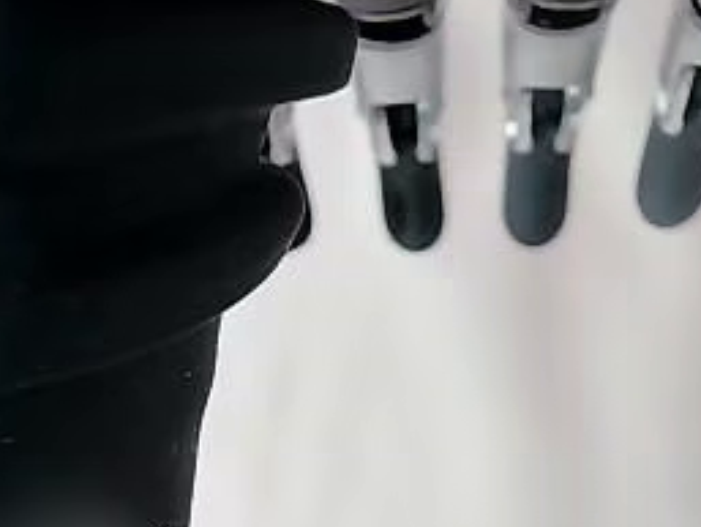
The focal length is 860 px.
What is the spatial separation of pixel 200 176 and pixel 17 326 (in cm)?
1.6

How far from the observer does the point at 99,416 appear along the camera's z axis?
0.187 ft

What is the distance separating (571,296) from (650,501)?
6.7 cm

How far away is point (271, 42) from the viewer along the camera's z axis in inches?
2.45

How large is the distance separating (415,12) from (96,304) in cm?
7.9

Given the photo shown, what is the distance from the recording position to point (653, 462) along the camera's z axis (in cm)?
24.2

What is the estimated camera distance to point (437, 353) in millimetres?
282

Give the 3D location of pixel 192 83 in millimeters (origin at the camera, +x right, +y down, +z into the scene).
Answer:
(-9, -10, 57)

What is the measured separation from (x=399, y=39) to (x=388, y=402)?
17.6 cm

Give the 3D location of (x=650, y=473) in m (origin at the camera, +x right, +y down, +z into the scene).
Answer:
(0.089, 0.061, 0.242)

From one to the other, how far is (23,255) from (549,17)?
10.1 cm

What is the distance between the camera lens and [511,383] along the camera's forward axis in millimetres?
266

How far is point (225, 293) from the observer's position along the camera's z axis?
2.46 inches

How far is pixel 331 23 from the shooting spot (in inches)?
2.72

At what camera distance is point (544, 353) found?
26.4 centimetres

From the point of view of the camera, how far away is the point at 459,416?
27.1 centimetres

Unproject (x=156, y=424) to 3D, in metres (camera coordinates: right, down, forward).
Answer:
(-0.014, 0.011, 0.061)
